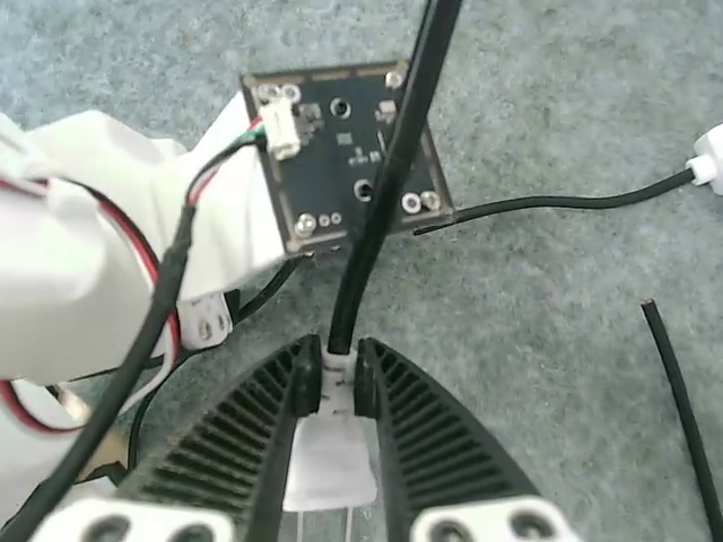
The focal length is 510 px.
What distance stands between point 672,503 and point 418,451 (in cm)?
19.0

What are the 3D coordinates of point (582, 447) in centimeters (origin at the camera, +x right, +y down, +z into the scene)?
(9.9, 8.0, 22.6)

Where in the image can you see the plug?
(329, 457)

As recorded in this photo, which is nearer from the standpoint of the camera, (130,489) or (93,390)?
(130,489)

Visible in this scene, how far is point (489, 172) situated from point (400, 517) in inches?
8.03

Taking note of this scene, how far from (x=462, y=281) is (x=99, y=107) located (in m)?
0.203

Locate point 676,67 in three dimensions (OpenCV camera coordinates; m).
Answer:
(0.163, -0.102, 0.262)

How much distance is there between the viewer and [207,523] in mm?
72

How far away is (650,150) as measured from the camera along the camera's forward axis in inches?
10.02

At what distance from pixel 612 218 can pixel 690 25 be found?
4.53 inches

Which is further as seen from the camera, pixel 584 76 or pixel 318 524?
pixel 584 76

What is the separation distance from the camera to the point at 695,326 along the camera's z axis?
235 mm

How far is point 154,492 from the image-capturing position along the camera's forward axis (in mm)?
79

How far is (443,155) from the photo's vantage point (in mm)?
257

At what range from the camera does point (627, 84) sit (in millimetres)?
262

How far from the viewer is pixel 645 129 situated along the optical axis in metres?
0.257

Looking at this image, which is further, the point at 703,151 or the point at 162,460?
the point at 703,151

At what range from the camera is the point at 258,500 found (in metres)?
0.080
